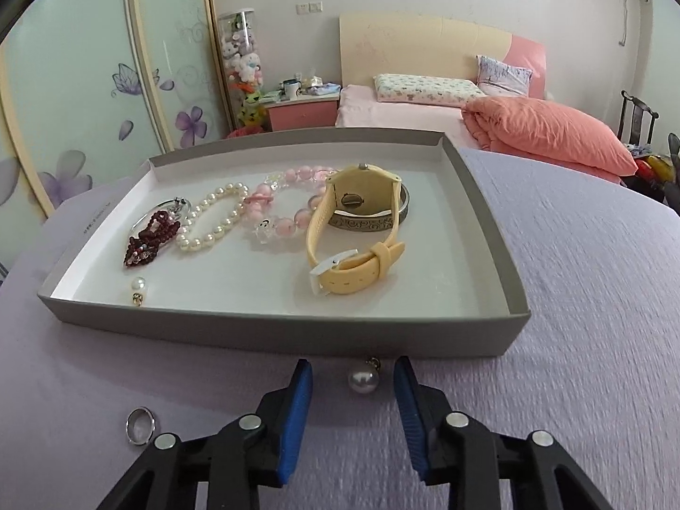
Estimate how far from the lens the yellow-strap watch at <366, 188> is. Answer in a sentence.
Looking through the camera, the yellow-strap watch at <366, 188> is about 17.2 cm away.
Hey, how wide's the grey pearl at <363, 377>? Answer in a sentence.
In reality, the grey pearl at <363, 377> is 1.3 cm wide.
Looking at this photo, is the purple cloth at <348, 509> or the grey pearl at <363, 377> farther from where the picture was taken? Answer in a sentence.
Between the purple cloth at <348, 509> and the grey pearl at <363, 377>, the one lying at greater depth is the grey pearl.
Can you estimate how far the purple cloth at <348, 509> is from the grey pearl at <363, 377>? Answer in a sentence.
The real-world distance between the grey pearl at <363, 377> and the purple cloth at <348, 509> is approximately 5.7 cm.
